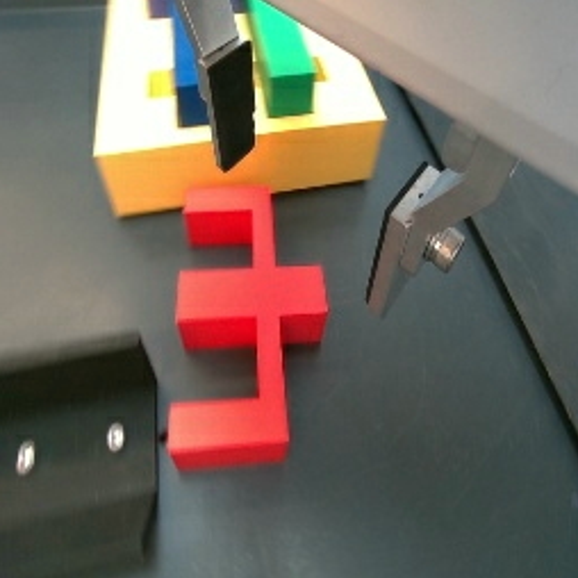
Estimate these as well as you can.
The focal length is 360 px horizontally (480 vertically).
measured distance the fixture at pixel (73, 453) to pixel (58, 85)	32 cm
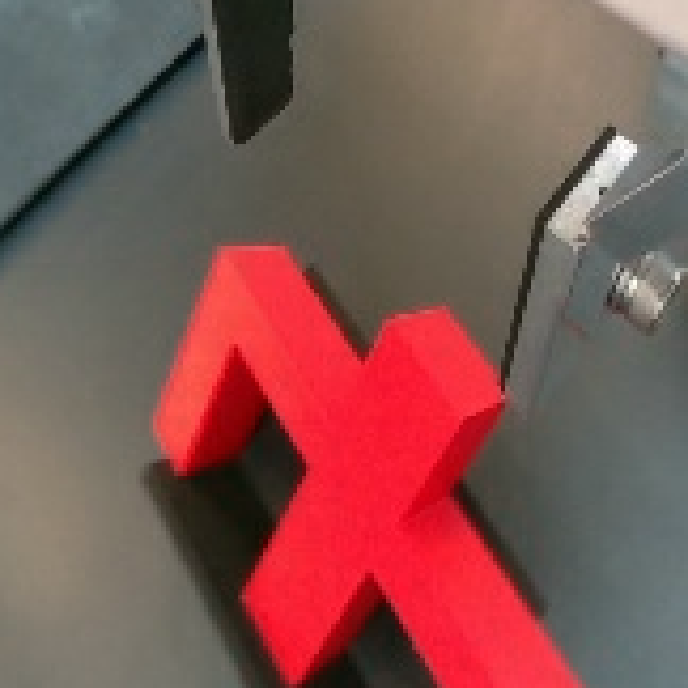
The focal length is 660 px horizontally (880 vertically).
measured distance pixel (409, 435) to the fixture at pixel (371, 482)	2 cm
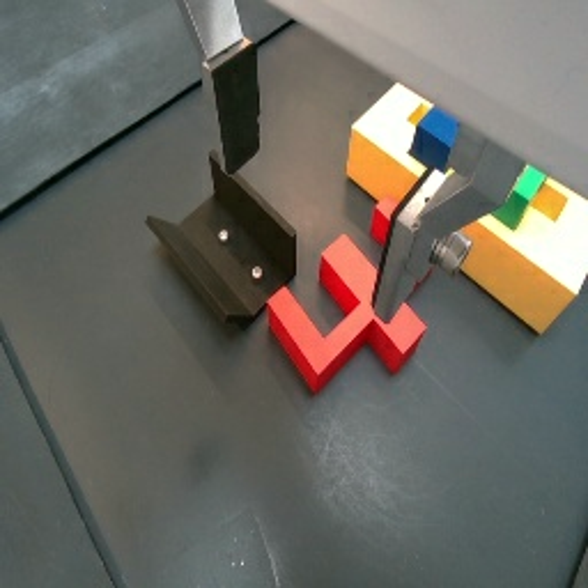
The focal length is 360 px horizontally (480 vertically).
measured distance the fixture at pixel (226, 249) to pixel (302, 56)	29 cm
